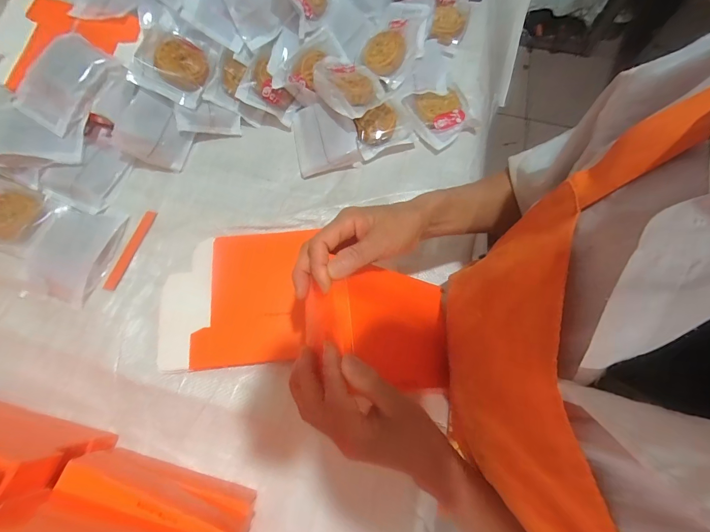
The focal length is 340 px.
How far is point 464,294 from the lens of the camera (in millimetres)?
320

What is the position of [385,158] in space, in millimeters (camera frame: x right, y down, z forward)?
(45, -160, 513)

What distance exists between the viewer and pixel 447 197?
1.087 ft

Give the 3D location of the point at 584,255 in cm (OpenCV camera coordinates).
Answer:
(13.6, -0.6, 20.7)

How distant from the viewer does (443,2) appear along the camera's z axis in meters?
0.596

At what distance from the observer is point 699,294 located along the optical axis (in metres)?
0.143

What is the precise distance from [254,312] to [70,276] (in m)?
0.241

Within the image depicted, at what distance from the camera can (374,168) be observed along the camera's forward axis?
0.510 metres

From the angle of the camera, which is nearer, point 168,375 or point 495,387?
point 495,387

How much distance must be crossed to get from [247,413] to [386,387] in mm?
228

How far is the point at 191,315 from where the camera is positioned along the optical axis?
16.85 inches

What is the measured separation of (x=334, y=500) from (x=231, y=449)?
13.0 centimetres

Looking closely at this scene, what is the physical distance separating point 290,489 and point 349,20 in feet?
2.256

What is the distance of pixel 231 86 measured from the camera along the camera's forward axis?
50.3 centimetres

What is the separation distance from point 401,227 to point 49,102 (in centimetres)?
50.7

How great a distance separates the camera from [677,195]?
169mm

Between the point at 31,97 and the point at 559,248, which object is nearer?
the point at 559,248

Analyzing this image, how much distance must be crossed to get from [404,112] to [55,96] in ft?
1.570

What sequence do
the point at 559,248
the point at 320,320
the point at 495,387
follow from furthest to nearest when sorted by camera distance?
the point at 320,320 → the point at 495,387 → the point at 559,248

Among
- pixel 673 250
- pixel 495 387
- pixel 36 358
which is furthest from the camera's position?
pixel 36 358

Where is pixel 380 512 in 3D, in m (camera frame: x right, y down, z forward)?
(0.028, 0.268, 0.378)

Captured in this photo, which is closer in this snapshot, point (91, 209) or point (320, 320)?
point (320, 320)

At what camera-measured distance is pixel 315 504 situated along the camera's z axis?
1.255 feet
